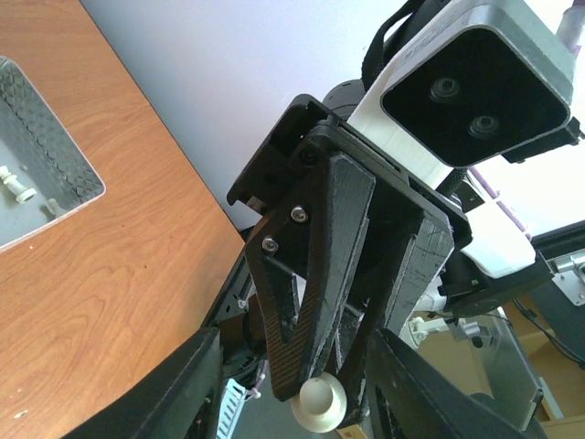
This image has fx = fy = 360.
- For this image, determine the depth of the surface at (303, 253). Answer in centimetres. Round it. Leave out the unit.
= 15
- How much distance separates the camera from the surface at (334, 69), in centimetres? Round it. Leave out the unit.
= 64
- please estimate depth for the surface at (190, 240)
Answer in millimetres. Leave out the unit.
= 597
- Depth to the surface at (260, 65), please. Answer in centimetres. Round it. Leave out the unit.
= 66
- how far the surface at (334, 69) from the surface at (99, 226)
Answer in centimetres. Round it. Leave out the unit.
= 47
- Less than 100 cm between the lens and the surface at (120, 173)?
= Yes.
